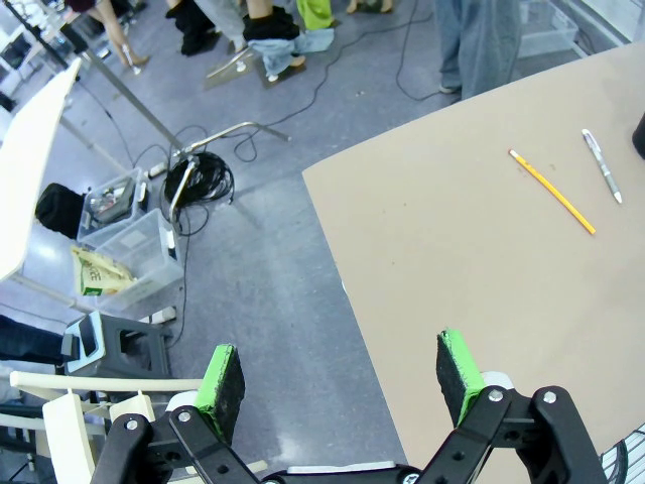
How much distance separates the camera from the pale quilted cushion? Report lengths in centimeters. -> This image doesn't seem to have a pale quilted cushion in it.
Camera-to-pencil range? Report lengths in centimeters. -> ~46.6 cm
